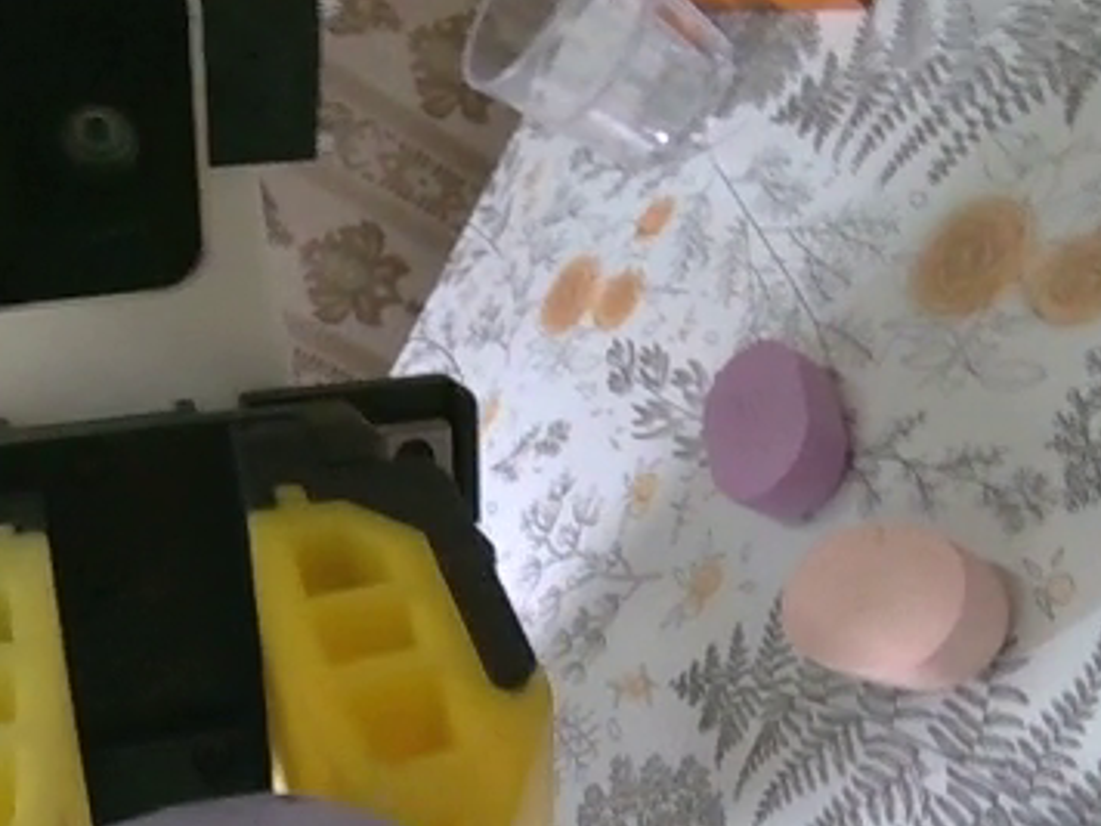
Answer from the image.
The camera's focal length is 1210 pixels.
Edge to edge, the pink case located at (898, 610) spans 5.9 centimetres.
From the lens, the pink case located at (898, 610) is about 30.9 centimetres away.
